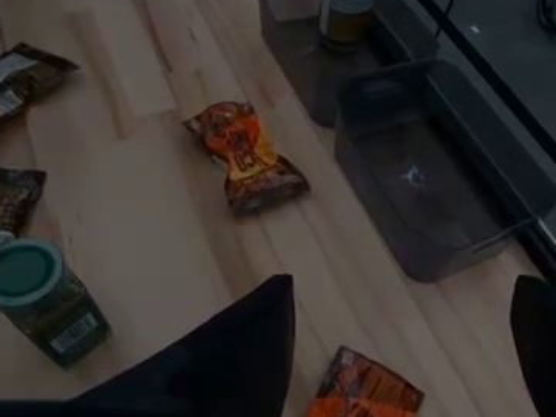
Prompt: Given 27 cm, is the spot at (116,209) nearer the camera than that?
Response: no

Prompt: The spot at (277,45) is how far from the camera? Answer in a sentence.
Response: Along the camera's viewing axis, the spot at (277,45) is 56.9 cm out.

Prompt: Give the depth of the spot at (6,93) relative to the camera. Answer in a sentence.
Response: The estimated depth of the spot at (6,93) from the camera is 51.7 cm.

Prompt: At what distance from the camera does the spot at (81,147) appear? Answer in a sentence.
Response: In this image, the depth of the spot at (81,147) is roughly 50.4 cm.

